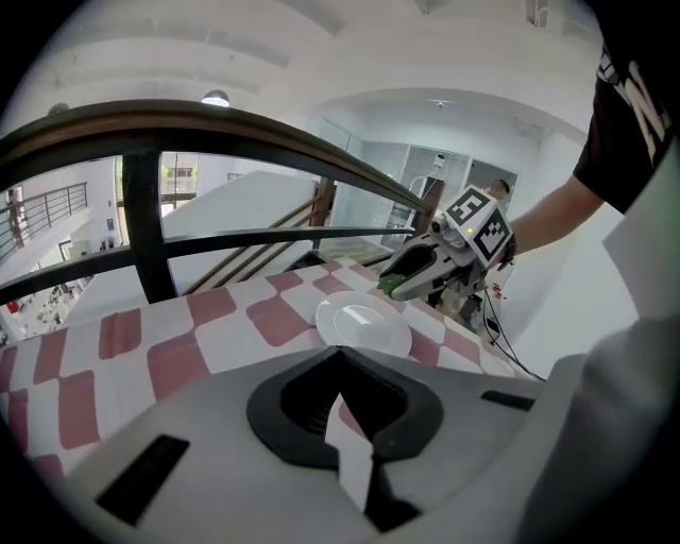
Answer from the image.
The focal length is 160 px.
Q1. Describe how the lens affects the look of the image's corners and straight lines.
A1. The corners are dark and straight lines look curved, as with a fisheye lens.

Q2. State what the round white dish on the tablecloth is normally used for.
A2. It is a plate, normally used for serving or holding food.

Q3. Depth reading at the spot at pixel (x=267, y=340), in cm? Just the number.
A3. 17.9

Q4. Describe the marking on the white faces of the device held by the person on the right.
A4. The faces carry black-and-white square markers that look like fiducial tags.

